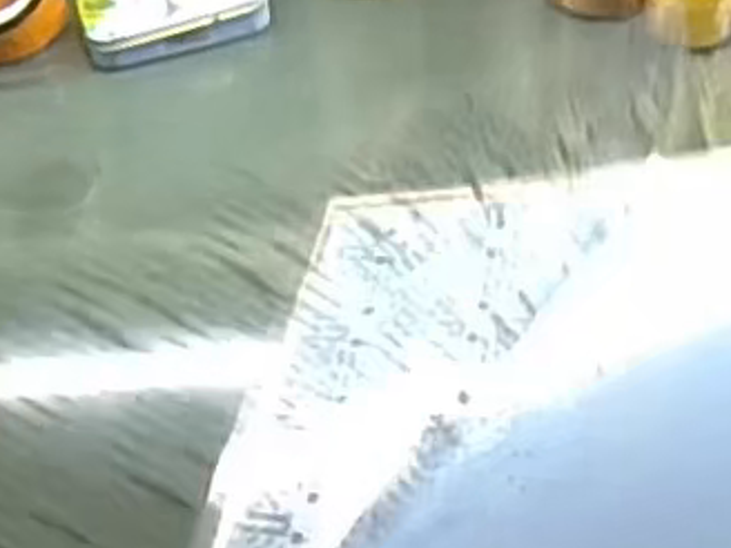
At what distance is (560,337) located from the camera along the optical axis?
580 millimetres

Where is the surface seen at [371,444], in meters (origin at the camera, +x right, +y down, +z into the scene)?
(0.002, 0.070, 0.566)

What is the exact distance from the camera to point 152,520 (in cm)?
44.0

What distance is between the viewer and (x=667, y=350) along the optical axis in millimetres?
563

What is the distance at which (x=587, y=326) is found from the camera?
0.581m

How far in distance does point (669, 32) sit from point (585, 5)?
58mm

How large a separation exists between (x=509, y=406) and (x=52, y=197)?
0.288 m

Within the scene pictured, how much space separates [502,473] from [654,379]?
0.242 feet

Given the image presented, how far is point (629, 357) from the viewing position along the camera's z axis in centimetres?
56.6

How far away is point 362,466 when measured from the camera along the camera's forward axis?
0.560 m

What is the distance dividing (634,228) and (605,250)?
1.7cm

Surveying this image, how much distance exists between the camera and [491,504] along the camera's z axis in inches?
20.69

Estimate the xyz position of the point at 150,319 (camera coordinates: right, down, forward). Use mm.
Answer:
(-69, 15, 434)

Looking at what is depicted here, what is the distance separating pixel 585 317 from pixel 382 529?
0.434 ft

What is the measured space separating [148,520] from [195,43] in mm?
420

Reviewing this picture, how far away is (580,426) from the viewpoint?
54.6cm

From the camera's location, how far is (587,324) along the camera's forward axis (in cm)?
58.2

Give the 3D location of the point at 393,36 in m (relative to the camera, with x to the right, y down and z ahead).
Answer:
(0.018, -0.152, 0.865)
